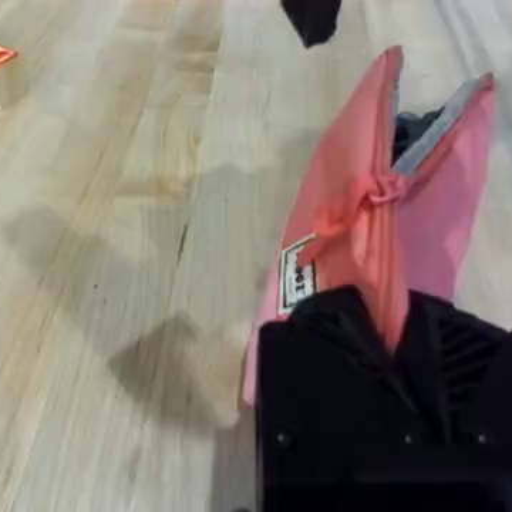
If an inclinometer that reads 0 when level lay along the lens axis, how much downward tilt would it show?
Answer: 50 deg
